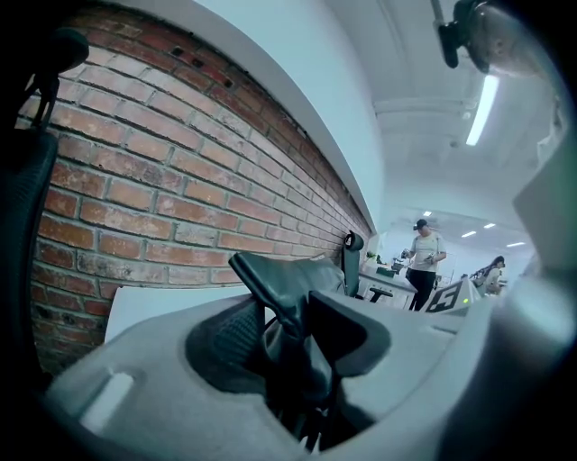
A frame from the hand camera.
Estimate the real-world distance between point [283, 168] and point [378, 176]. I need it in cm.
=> 162 cm.
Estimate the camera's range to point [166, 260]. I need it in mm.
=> 272 mm.
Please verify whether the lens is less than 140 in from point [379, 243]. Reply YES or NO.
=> YES.
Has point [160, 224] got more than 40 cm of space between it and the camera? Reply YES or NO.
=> NO.
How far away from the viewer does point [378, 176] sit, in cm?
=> 152 cm.
